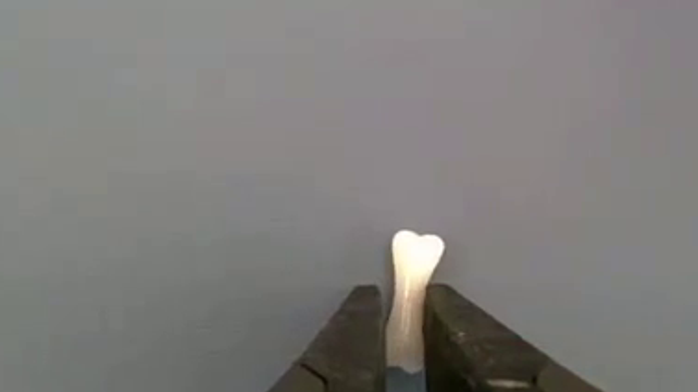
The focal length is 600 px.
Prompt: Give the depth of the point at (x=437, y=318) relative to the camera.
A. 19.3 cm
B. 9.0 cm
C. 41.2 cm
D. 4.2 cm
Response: B.

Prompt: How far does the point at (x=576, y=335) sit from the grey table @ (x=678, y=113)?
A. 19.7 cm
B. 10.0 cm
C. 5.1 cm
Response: C.

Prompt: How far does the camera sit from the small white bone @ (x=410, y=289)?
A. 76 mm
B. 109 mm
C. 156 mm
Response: B.

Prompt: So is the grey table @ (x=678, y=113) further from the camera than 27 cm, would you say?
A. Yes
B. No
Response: B.

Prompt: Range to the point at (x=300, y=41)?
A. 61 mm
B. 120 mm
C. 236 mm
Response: B.

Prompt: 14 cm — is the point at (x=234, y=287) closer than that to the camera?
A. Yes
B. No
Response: A.

